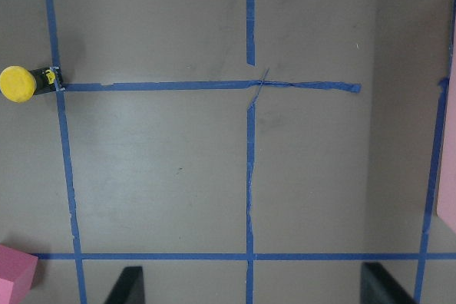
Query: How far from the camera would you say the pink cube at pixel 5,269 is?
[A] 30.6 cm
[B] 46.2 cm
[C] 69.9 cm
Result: B
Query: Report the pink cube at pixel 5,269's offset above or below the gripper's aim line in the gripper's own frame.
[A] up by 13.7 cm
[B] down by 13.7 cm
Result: B
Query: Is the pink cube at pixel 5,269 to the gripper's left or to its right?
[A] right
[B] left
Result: B
